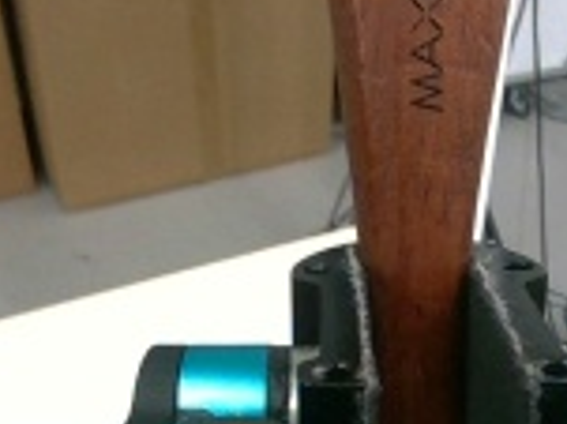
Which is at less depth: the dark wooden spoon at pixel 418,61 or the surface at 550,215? The dark wooden spoon at pixel 418,61.
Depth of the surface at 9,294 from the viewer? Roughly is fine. 173cm.
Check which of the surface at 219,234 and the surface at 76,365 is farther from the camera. The surface at 219,234.
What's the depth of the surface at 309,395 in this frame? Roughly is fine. 7cm.
